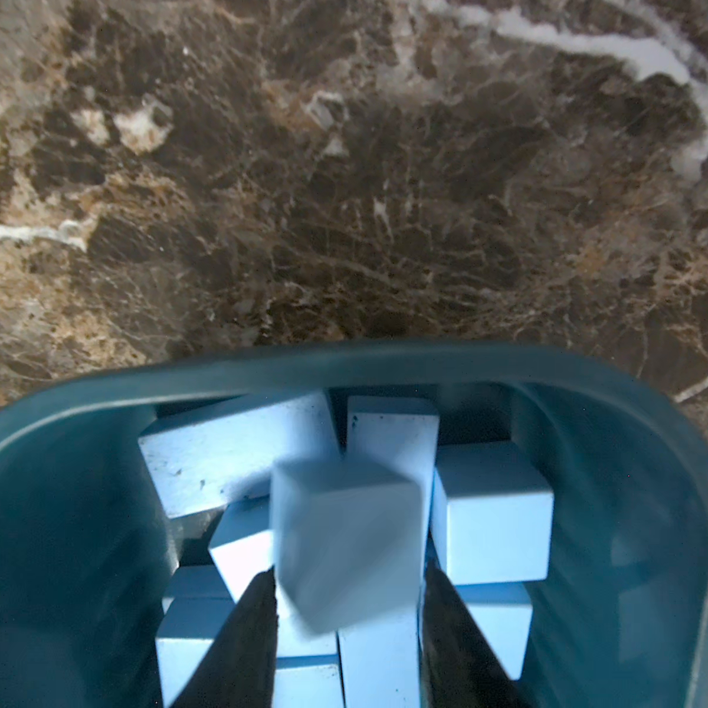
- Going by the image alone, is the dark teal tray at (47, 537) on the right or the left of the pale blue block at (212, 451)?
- Left
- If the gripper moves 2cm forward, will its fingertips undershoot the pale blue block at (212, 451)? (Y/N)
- Y
